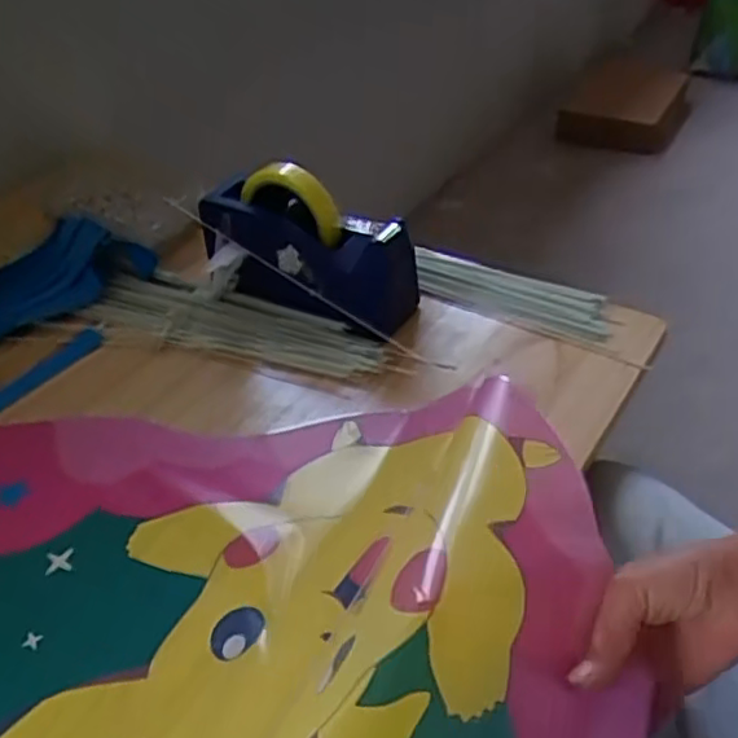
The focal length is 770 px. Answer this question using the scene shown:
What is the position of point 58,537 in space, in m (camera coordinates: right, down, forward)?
(-0.223, 0.122, 0.554)

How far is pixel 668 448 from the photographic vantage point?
4.185 ft

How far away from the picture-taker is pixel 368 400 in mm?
635

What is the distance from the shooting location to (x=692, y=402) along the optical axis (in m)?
1.29

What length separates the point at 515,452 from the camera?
487 mm

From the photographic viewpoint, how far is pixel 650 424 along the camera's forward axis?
1.27 meters

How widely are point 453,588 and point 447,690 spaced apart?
5.2 cm

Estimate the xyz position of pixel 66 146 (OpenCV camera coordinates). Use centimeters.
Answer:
(-34.6, -25.4, 88.0)

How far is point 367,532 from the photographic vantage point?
1.693 ft

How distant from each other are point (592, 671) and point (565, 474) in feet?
0.39

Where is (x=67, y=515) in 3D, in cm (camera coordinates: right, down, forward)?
(-22.4, 10.9, 57.2)

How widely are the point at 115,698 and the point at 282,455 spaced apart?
214 mm

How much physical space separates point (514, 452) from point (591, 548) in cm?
7.5

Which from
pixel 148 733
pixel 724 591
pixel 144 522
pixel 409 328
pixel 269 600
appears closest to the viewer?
pixel 724 591

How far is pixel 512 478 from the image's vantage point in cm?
46.5

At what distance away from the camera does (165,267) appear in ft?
2.69

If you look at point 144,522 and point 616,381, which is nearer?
point 144,522

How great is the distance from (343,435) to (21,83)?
1.860ft

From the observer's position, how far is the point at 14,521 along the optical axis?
56.9 centimetres

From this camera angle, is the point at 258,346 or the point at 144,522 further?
the point at 258,346

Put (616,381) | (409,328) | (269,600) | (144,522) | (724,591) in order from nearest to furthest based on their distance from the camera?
(724,591), (269,600), (144,522), (616,381), (409,328)

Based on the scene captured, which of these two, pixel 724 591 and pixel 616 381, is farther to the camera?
pixel 616 381

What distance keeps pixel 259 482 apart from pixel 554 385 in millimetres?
257
